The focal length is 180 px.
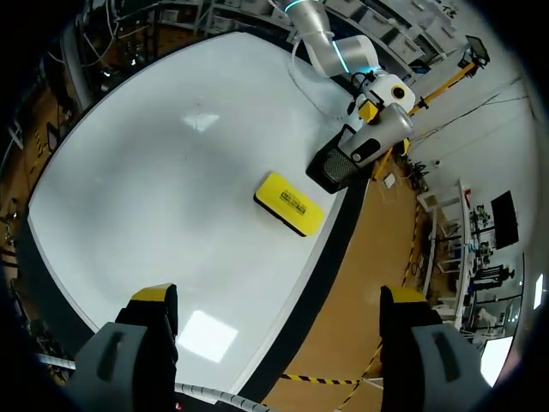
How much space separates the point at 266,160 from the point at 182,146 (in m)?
0.15

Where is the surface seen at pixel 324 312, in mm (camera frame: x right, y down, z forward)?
(320, 715, 1098)

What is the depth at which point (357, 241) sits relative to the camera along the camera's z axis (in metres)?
1.35

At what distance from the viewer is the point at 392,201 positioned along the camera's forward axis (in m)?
1.67

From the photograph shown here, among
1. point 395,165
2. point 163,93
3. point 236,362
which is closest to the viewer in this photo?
point 236,362

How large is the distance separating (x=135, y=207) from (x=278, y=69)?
488 millimetres

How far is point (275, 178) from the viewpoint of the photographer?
0.28 m

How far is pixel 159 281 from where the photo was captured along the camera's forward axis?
197 millimetres

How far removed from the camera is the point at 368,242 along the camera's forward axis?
1.39m

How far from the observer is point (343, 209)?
0.35 metres

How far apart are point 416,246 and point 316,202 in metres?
2.14

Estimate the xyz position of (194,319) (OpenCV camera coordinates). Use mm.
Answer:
(-120, 155, 201)

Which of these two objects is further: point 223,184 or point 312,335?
point 312,335

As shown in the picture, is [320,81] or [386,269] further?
[386,269]

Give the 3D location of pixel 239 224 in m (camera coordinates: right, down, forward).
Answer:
(-0.058, 0.021, 0.263)

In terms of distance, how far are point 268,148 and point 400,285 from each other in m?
1.91

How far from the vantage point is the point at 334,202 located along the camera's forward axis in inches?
13.40

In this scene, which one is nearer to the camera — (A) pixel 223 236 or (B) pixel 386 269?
(A) pixel 223 236

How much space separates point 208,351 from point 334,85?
0.75 metres

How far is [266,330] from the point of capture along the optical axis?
233mm

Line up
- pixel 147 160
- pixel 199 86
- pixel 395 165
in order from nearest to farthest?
pixel 147 160 < pixel 199 86 < pixel 395 165

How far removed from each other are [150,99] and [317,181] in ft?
1.28

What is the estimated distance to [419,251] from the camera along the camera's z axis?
5.545 feet
